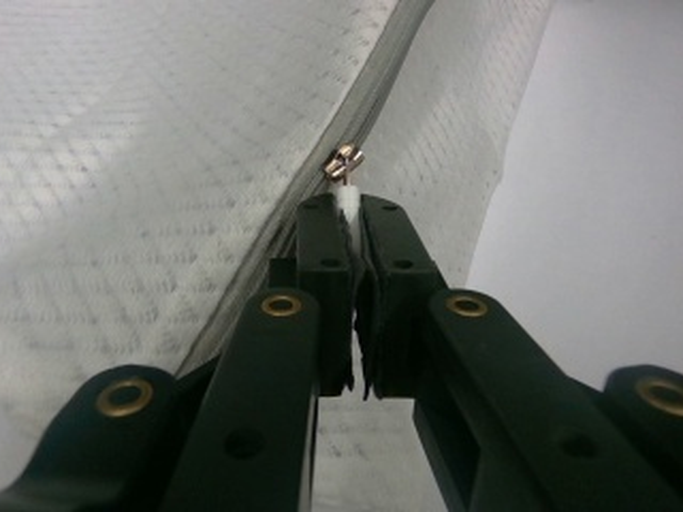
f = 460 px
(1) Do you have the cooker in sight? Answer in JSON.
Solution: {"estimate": false}
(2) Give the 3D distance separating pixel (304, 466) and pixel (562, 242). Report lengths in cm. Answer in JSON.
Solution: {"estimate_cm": 16}
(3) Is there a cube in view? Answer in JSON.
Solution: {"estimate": false}
